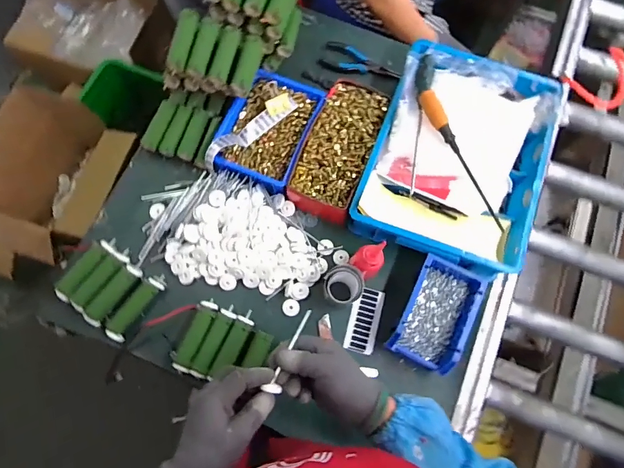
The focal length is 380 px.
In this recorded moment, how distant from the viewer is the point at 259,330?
2.032 ft

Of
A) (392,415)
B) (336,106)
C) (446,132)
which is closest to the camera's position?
(392,415)

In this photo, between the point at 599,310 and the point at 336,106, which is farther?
the point at 599,310

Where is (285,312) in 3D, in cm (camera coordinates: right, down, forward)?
(-4.4, 13.0, 63.5)

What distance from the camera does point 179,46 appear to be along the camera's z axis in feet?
1.991

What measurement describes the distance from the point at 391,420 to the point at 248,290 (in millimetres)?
313

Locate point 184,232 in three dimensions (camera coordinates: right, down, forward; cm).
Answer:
(-21.1, -0.2, 63.6)

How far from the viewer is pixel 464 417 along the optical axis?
61.9 cm

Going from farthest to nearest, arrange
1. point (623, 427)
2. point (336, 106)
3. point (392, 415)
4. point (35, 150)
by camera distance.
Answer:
point (35, 150), point (623, 427), point (336, 106), point (392, 415)

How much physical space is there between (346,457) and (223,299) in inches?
14.11

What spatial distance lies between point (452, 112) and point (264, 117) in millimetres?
338

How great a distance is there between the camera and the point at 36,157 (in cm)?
109.1

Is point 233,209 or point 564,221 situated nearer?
point 233,209

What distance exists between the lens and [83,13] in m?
1.403

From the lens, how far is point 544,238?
768 mm

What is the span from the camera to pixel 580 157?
1407 mm

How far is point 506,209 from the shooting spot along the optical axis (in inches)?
26.60

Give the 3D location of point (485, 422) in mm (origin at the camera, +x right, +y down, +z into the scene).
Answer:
(438, 477, 969)

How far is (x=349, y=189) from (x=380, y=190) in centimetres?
6.3

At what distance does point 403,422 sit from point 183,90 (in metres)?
0.637

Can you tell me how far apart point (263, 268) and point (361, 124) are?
11.93 inches

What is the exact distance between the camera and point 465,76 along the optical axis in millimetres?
666

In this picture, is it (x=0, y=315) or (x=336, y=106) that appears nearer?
(x=336, y=106)
